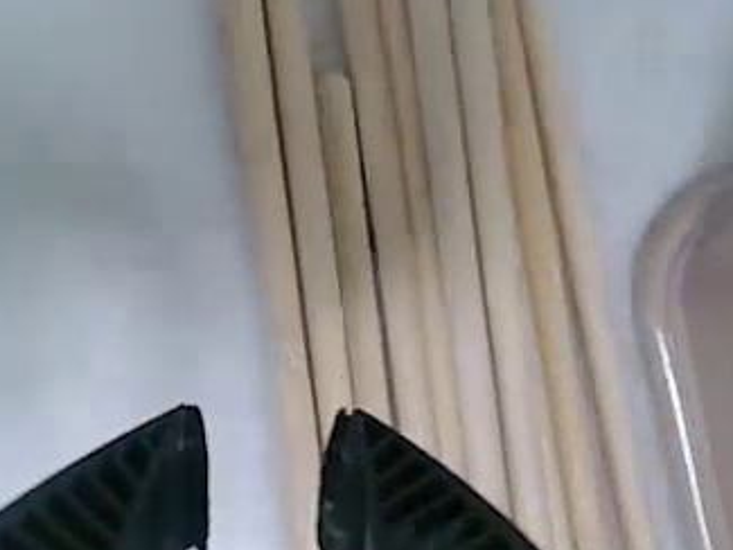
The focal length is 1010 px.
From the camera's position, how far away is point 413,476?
0.12 metres

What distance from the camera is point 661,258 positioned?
0.594 ft

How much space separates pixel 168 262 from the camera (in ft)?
0.54

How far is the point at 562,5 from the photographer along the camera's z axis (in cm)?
17.6

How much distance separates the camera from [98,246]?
16.0 cm

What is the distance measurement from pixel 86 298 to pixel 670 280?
0.10 m

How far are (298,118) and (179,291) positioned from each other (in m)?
0.03

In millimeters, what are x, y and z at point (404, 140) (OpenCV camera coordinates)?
(6, -22, 170)

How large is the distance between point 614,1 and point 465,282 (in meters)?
0.05

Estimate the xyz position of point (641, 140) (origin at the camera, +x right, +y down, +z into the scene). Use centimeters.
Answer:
(4.7, -2.3, 18.3)

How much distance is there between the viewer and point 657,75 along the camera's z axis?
0.18m

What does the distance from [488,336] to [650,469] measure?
0.126 ft

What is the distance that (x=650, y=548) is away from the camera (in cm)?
18.9

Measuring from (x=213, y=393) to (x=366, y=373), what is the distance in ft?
0.09

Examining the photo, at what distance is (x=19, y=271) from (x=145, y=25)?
4.4cm

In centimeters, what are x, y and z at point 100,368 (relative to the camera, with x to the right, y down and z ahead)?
(-4.3, 1.5, 16.2)

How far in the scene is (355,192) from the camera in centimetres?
16.8

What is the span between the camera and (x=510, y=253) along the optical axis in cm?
17.6
